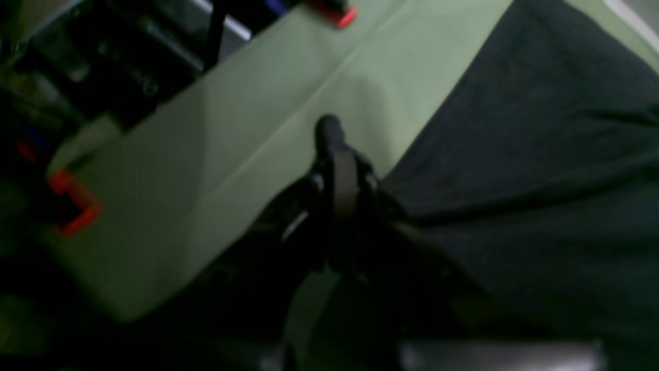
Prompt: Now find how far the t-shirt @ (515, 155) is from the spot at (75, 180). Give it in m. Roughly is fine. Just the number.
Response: 0.41

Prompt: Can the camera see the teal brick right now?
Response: nope

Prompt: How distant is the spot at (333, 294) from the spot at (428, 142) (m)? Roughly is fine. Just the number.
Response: 0.18

